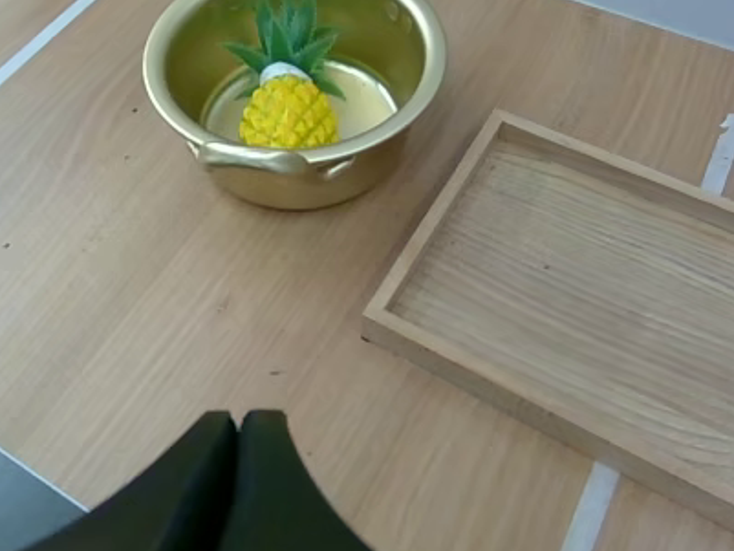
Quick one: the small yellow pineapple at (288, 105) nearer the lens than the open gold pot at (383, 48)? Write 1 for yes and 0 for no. 1
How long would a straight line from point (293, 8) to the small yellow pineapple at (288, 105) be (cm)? 8.4 centimetres
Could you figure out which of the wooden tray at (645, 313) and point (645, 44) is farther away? point (645, 44)
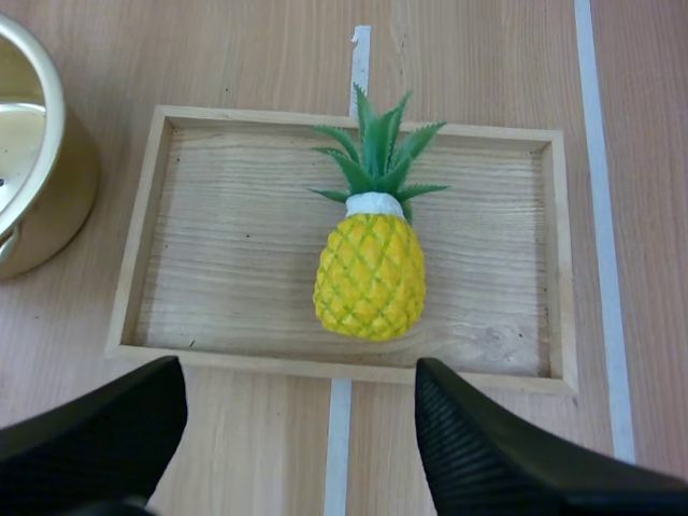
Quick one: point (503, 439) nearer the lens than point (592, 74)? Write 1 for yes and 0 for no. 1
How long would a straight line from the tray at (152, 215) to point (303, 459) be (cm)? 17.2 centimetres
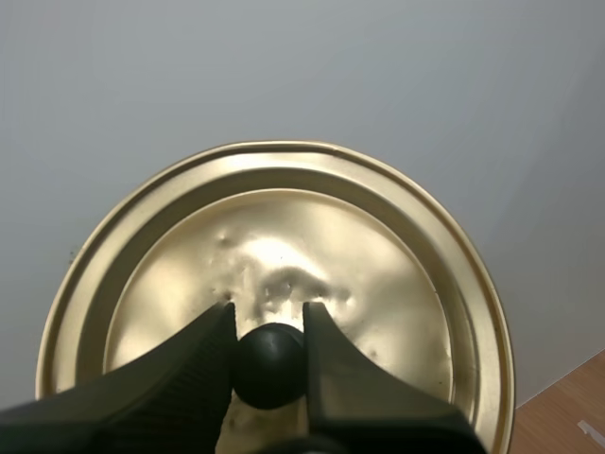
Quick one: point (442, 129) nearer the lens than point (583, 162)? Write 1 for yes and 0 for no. 1
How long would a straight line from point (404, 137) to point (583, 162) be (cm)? 23.8 centimetres
